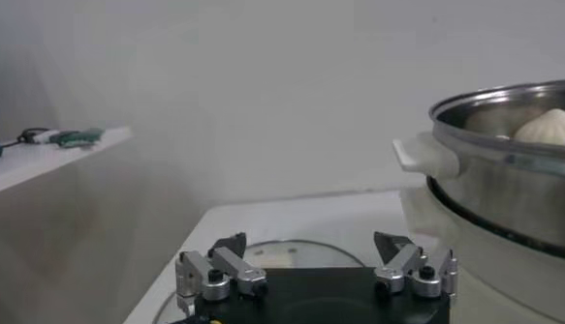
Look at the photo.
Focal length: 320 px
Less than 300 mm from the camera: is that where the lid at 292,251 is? No.
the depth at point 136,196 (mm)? ~743 mm.
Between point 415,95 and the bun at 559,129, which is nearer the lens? The bun at 559,129.
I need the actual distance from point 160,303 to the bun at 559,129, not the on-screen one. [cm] ~52.3 cm.
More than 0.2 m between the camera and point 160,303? Yes.
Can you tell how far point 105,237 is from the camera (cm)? ~78.9 cm.
